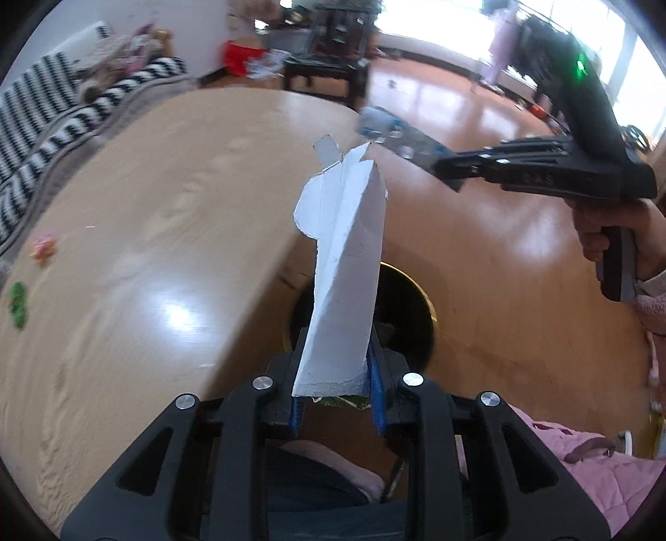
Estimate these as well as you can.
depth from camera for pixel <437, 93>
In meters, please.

1.659 meters

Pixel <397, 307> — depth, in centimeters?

51.8 centimeters

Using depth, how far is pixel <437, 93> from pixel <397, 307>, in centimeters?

207.9 centimeters

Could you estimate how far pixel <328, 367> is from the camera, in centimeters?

8.5 centimeters

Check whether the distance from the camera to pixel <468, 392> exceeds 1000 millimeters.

no

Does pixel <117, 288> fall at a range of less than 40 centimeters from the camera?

yes

